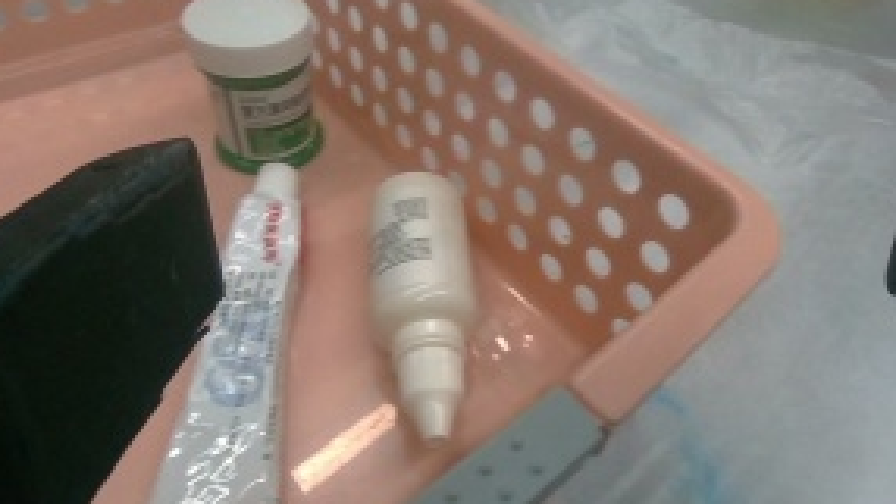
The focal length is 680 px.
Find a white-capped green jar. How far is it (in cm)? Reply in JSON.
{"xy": [249, 76], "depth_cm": 21.7}
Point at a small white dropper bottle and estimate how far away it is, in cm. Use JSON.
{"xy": [421, 289], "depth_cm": 18.0}
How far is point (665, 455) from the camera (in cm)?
18.7
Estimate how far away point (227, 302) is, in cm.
18.9
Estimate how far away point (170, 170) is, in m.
0.08
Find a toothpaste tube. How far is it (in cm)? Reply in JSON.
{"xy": [233, 377], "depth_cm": 17.5}
